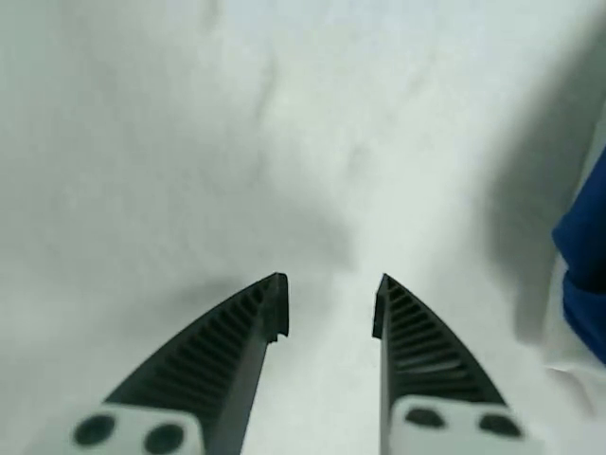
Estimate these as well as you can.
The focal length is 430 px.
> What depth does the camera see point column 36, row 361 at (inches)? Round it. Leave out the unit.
5
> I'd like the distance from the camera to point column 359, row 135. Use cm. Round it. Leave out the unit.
14
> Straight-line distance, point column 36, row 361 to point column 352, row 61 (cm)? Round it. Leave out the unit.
13
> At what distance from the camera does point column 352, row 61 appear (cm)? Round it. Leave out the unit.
14
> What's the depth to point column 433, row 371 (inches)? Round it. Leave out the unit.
4
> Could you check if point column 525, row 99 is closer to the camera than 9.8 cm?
No.
